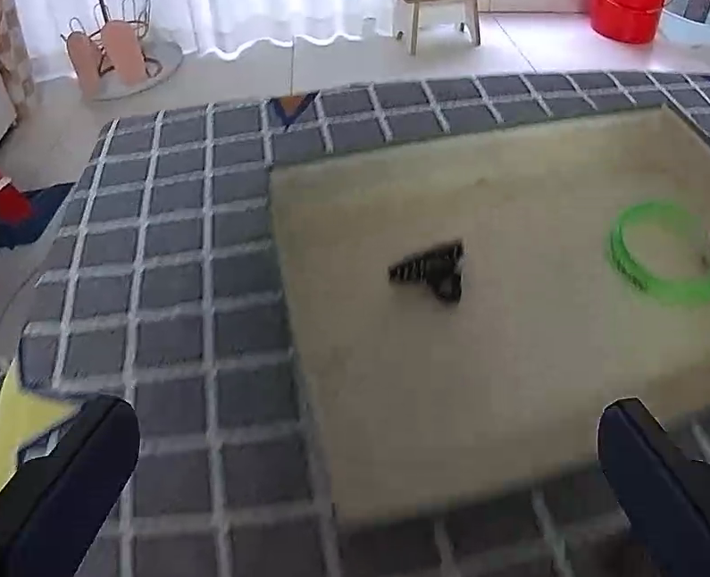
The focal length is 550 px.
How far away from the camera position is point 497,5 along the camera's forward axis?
1.813 metres

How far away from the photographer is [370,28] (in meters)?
1.757

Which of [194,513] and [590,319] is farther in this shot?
[590,319]

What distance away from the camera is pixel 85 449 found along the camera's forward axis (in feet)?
0.283

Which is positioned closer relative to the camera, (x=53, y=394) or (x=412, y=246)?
(x=53, y=394)

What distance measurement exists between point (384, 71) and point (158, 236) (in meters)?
1.425

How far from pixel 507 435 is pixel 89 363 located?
210 mm

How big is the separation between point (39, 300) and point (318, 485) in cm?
20.2

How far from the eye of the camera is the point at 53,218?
1.171m

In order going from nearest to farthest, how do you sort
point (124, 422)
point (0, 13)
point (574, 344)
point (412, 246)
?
point (124, 422) < point (574, 344) < point (412, 246) < point (0, 13)

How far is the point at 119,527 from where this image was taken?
0.685 feet

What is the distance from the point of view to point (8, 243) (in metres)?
1.138

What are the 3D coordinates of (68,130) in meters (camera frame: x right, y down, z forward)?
(-0.892, -0.470, 1.490)

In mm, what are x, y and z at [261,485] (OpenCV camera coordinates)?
(-40, 84, 222)

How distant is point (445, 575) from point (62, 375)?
0.693ft

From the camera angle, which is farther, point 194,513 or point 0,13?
point 0,13

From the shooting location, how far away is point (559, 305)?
269 mm

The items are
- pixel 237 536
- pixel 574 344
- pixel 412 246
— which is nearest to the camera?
pixel 237 536

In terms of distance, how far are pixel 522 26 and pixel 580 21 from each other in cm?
26.6

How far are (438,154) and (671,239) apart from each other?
0.504ft

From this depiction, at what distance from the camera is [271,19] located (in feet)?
5.566

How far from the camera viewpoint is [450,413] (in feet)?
0.771

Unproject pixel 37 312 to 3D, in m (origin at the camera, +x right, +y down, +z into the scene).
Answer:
(-0.188, 0.017, 0.288)
